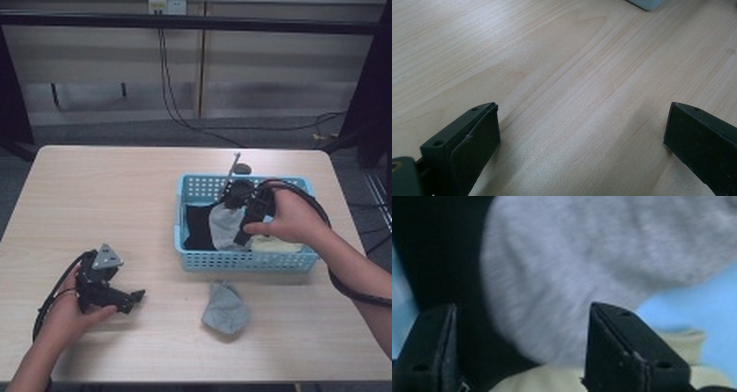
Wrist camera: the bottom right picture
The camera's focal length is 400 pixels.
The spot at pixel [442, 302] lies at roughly 16.7 cm from the camera.
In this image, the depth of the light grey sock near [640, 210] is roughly 18.0 cm.
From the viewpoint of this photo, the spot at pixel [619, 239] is 18.3 cm away.
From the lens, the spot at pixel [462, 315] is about 16.9 cm away.
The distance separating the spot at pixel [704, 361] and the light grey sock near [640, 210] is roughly 8.7 cm.
